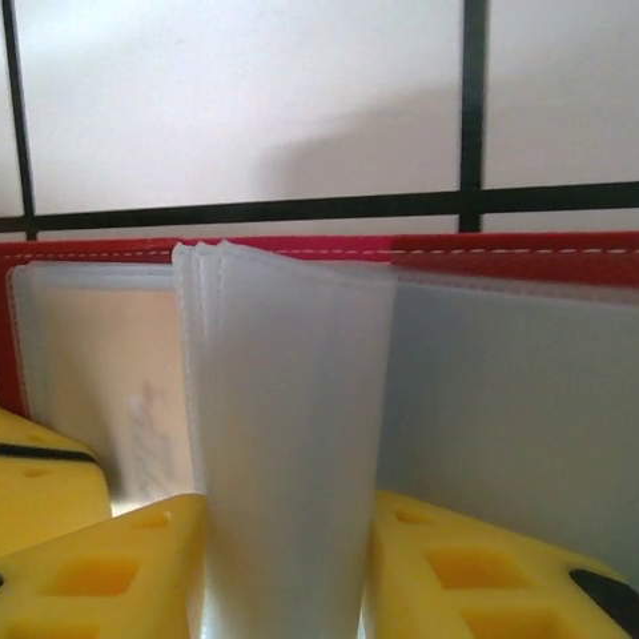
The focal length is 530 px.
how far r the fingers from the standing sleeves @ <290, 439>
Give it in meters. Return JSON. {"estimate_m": 0.014}
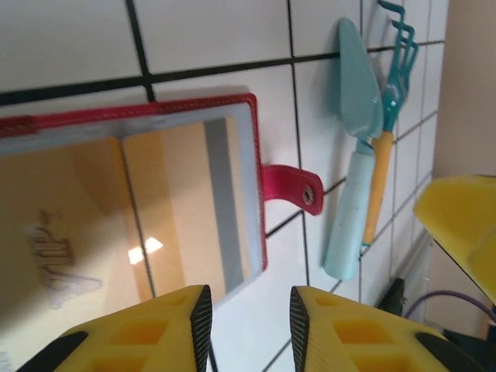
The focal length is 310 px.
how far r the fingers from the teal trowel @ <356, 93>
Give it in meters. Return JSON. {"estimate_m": 0.168}
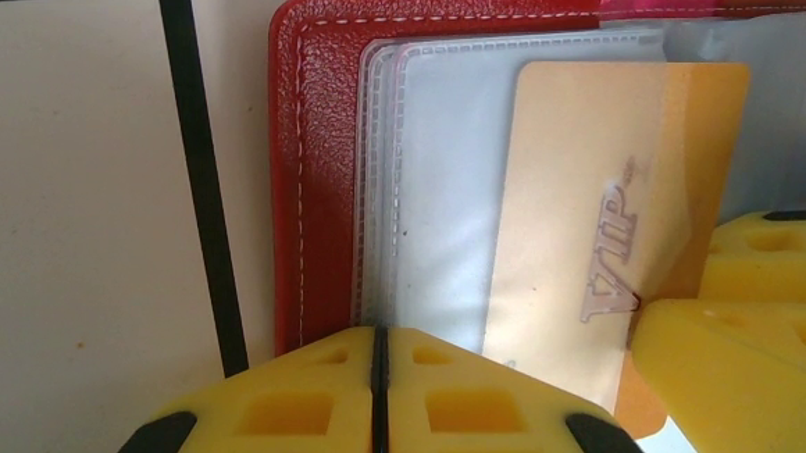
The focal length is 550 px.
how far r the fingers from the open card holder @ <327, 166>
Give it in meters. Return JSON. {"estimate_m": 0.037}
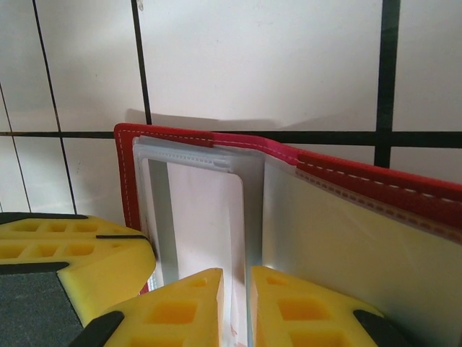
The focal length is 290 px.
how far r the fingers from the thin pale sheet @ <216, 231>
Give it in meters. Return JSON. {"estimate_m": 0.031}
